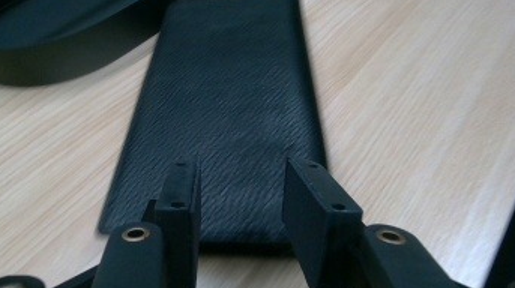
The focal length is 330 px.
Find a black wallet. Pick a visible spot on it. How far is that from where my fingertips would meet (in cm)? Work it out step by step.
Where the fingertips would meet: pixel (239, 186), depth ≈ 11.4 cm
Black wallet: pixel (225, 113), depth ≈ 16.8 cm
Ahead = object depth − fingertip depth = 16.8 − 11.4 = 5.4 cm
Right of the fingertips ≈ -0.2 cm
Down from the fingertips ≈ -3.4 cm
Distance = √(ahead² + right² + down²) = √(5.4² + (-0.2)² + (-3.4)²) = 6.4 cm
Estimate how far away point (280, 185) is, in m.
0.141
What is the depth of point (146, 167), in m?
0.153
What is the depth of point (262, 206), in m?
0.136
